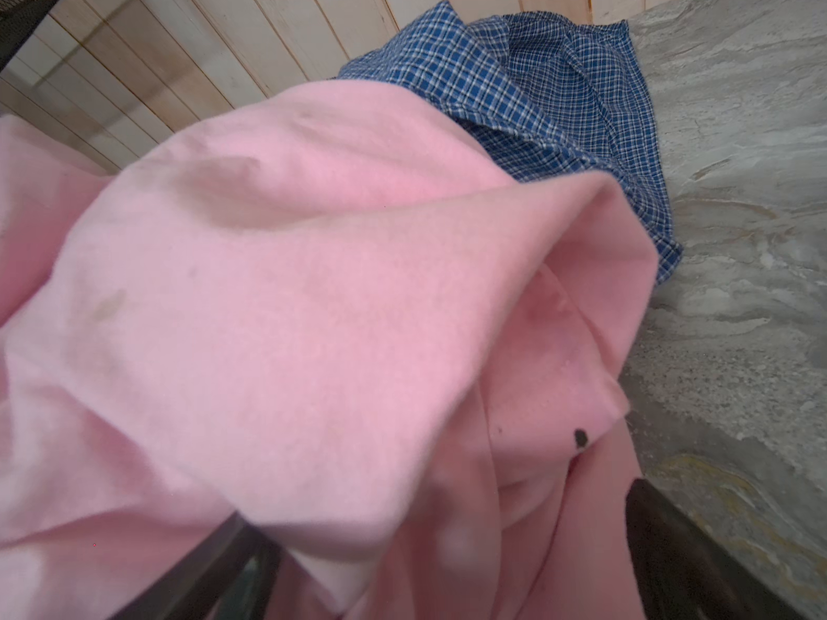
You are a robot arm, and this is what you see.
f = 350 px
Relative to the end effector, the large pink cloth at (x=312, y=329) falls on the left.
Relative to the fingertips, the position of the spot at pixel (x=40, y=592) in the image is lower.
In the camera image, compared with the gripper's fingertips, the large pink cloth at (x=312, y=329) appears higher.
